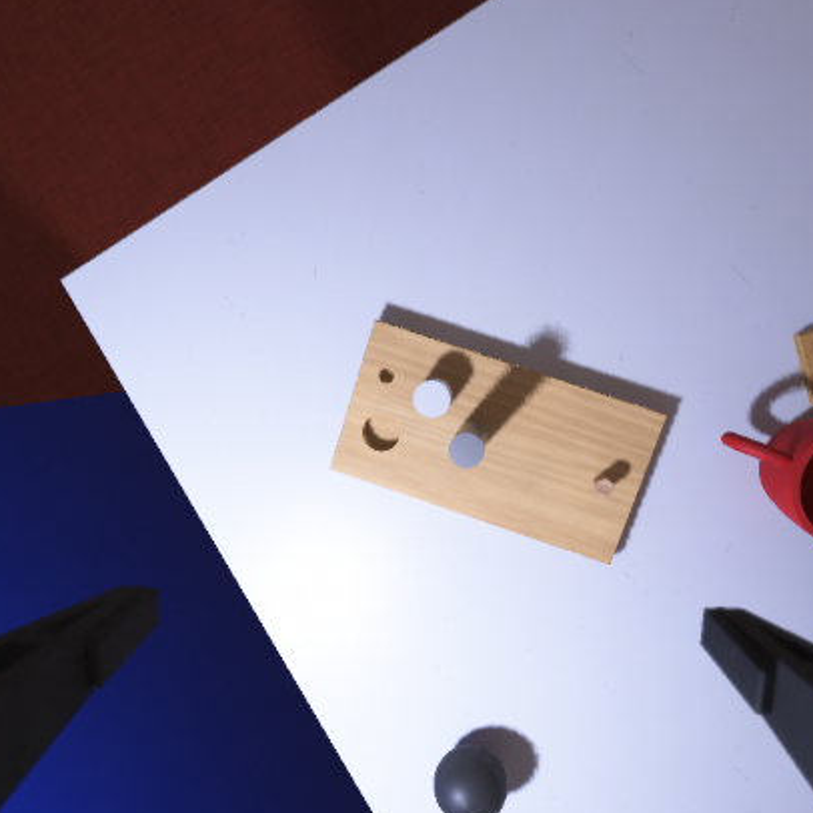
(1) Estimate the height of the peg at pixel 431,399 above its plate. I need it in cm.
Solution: 2.6
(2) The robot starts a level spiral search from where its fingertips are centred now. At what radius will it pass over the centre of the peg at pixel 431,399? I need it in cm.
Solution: 4.0
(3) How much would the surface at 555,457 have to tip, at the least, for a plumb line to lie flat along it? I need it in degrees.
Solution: 90
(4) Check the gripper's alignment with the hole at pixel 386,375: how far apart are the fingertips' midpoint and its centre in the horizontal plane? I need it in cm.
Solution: 7.9
